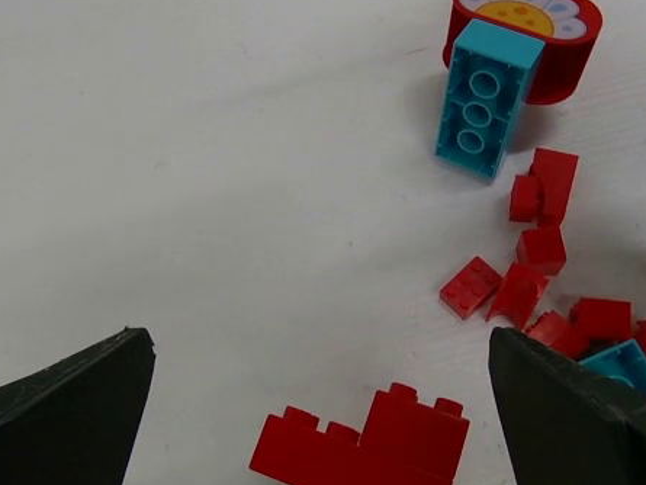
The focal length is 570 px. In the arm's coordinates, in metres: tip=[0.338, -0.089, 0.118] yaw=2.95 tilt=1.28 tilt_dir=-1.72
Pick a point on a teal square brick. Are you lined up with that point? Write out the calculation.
Teal square brick: pixel (622, 365)
Where the gripper would land if it went straight down: (364, 406)
Gap right in the image ≈ 0.102 m
Gap up in the image ≈ 0.009 m
Image right, in the arm's axes = (cos(yaw), sin(yaw)) = (cos(2.95), sin(2.95)) = (-0.982, 0.190)
Image up, in the arm's axes = (-sin(yaw), cos(yaw)) = (-0.190, -0.982)
Move = gap right × image right + gap up × image up = 0.102 × (-0.982, 0.190) + 0.009 × (-0.190, -0.982) = (-0.102, 0.011) m
Goal = tip + move = (0.338, -0.089) + (-0.102, 0.011) = (0.236, -0.078) m
Distance to move = √((-0.102)² + 0.011²) = 0.103 m
Lined up (within 0.02 m)? 0.103 ≥ 0.02, so no
